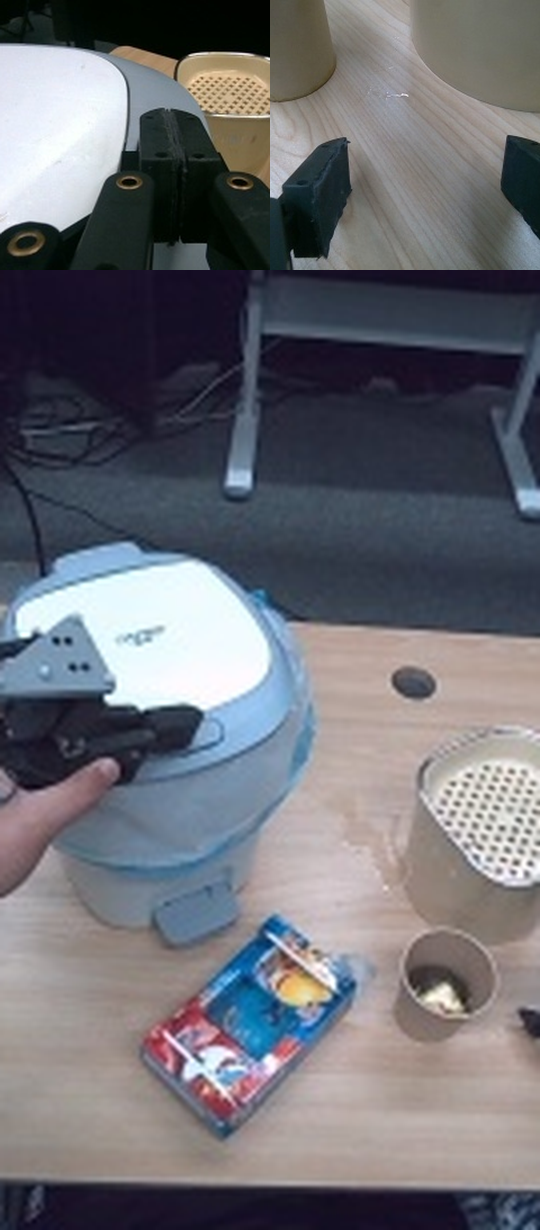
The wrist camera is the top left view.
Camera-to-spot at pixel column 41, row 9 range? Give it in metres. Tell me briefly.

Approximately 2.3 m.

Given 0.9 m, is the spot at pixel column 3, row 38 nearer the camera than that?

No.

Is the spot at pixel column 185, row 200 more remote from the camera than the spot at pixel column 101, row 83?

No.

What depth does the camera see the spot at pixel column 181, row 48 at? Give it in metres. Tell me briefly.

It's about 1.4 m away.

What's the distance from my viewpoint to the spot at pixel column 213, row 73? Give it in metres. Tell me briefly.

Close to 0.4 m.

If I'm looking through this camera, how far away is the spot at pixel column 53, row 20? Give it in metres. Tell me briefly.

Around 1.8 m.

